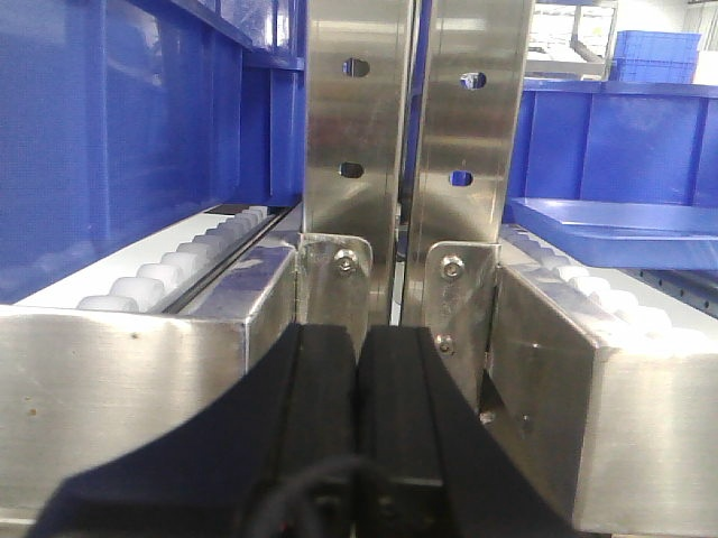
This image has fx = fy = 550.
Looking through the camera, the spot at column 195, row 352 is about 177 millimetres away.
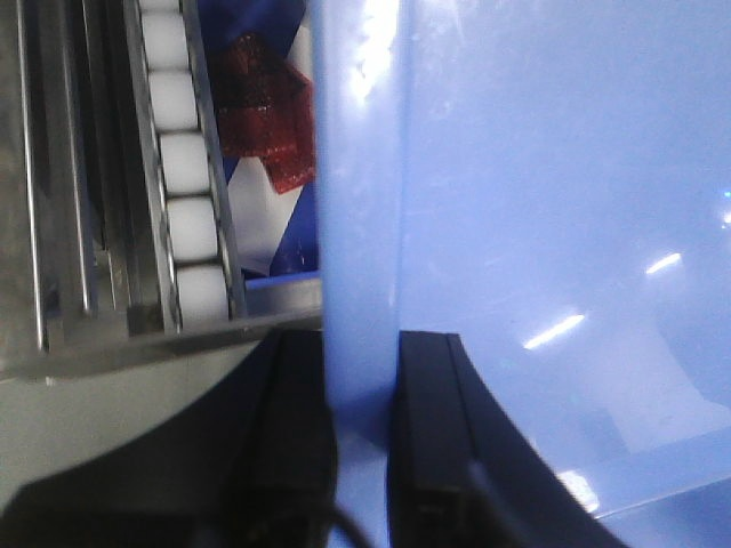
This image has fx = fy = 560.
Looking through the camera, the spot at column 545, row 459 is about 207 millimetres away.
